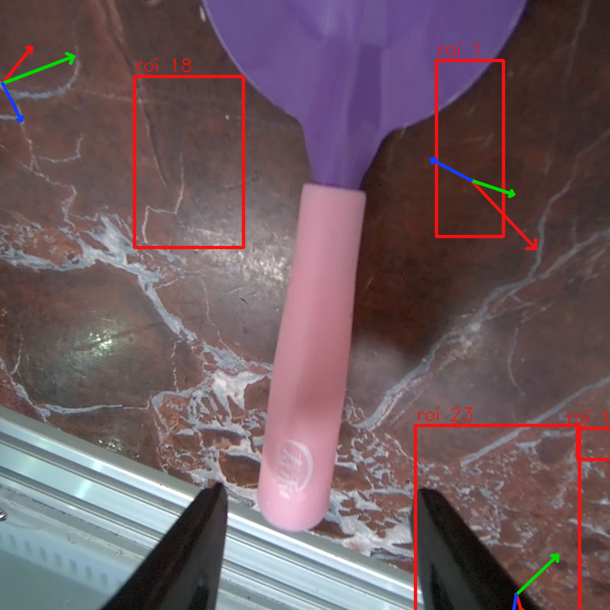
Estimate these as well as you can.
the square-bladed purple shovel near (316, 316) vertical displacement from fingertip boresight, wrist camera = 0.043 m up
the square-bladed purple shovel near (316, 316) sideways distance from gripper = 0.001 m to the left
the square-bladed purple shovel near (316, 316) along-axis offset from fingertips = 0.020 m
